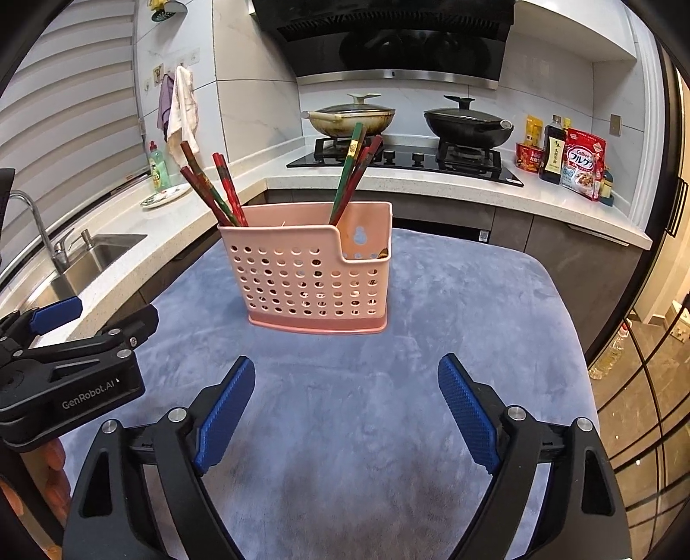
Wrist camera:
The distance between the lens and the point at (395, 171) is 692 millimetres.
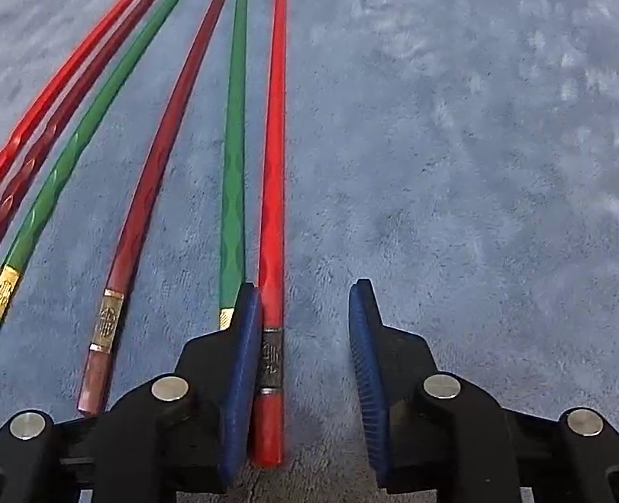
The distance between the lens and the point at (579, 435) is 66 millimetres.
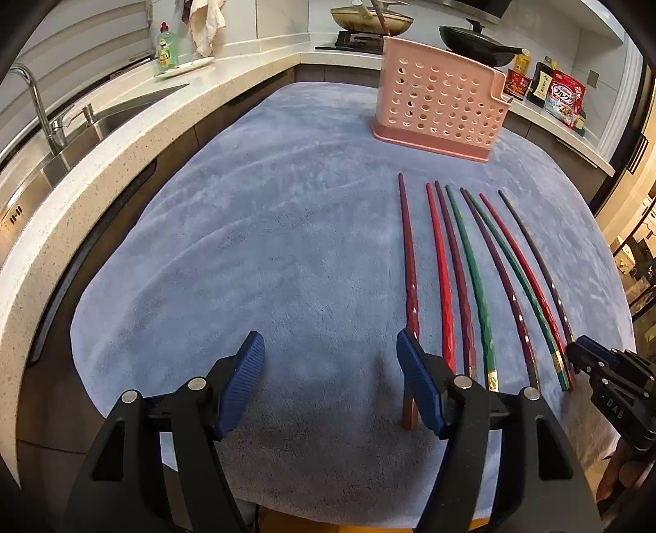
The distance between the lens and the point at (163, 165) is 268 millimetres.
